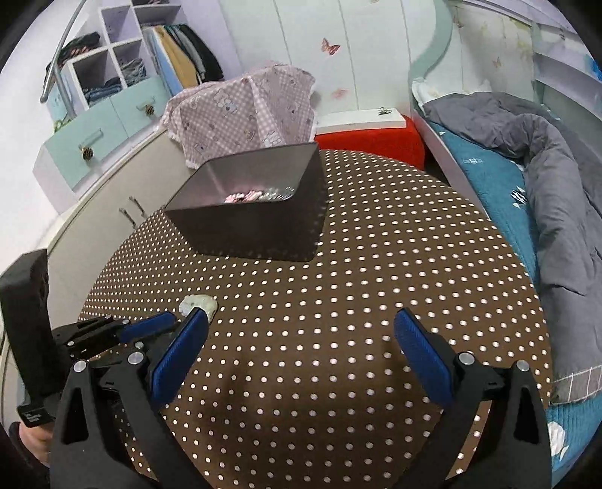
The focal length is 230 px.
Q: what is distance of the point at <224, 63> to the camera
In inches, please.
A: approximately 44.4 inches
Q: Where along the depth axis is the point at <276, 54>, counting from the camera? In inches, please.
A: approximately 45.0 inches
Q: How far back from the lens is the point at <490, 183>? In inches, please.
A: approximately 23.1 inches
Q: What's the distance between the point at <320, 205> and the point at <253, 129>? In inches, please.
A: approximately 32.8 inches
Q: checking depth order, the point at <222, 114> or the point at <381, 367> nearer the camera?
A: the point at <381, 367>
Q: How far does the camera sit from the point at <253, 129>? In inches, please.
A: approximately 34.7 inches
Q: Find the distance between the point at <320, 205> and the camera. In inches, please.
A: approximately 8.5 inches
